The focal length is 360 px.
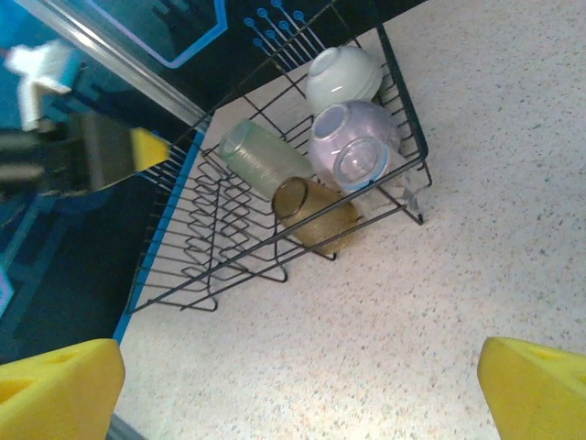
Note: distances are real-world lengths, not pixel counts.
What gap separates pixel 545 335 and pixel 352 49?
391 millimetres

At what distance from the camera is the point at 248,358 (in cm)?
45.9

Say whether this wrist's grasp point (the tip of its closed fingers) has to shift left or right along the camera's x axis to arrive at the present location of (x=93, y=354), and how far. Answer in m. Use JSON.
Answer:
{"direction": "left", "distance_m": 0.048}

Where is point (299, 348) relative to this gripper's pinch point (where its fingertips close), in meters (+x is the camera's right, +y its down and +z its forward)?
(0.005, 0.109, 0.318)

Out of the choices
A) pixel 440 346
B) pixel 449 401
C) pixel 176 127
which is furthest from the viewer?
pixel 176 127

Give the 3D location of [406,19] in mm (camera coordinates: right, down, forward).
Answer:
(173, -315, 549)

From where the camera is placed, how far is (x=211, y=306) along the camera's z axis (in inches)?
22.16

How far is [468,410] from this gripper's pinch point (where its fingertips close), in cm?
25.2

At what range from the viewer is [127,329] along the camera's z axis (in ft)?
2.375

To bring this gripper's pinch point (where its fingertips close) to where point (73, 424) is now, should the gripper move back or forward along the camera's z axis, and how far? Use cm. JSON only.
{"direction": "back", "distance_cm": 1.8}

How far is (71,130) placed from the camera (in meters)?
0.273

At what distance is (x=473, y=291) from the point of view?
0.312 meters

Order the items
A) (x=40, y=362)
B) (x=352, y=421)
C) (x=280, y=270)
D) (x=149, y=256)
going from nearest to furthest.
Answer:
1. (x=40, y=362)
2. (x=352, y=421)
3. (x=280, y=270)
4. (x=149, y=256)

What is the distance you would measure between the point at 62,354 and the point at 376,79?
18.75 inches

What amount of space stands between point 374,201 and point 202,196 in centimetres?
46.9

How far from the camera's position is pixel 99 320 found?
763 millimetres

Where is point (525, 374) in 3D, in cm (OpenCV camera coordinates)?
(5.0, 3.2, 7.6)

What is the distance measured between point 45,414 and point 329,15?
26.48 inches

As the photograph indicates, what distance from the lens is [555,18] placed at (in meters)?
0.375

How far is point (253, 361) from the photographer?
1.478 feet

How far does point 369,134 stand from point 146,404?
53.2 centimetres

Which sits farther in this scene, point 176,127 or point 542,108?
point 176,127

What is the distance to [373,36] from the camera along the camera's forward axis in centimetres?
59.0

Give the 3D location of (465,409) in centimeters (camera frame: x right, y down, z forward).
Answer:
(13.4, 14.5, 27.7)

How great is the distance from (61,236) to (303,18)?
24.85 inches

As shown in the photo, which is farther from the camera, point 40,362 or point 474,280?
point 474,280

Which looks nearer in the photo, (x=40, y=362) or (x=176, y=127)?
(x=40, y=362)
